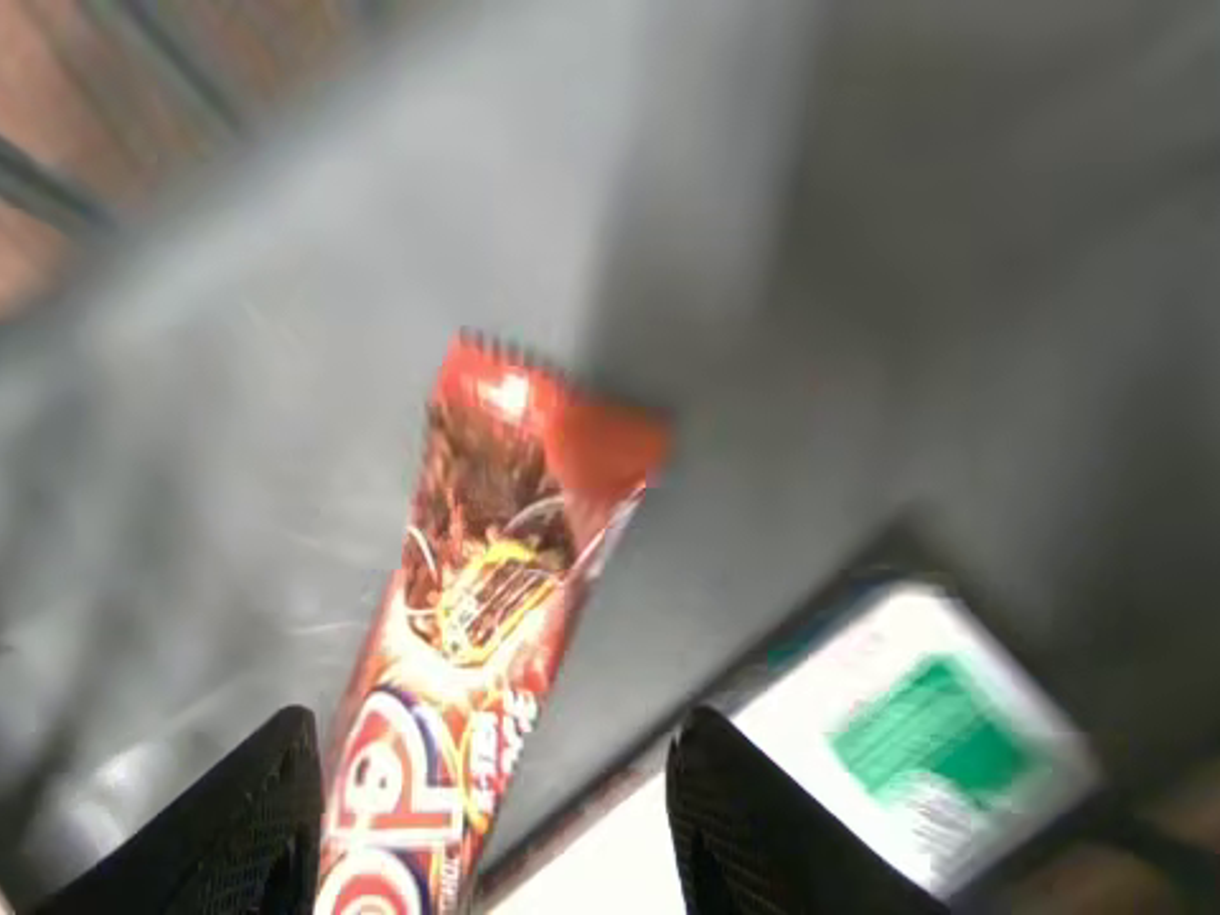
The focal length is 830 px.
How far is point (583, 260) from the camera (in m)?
0.191
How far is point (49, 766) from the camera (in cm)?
20.0
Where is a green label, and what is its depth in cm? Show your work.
Position in the image: (926, 733)
Endpoints: (882, 694), (985, 810)
Apparent size = √((985 - 882)² + (810 - 694)²) = 155 px
Actual size ≈ 3.4 cm
Depth = focal length × actual size / apparent size = 830 × 3.4 / 155 = 18.2 cm
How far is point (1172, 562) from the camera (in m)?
0.182
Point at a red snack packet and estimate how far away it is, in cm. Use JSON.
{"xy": [542, 458], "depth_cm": 18.1}
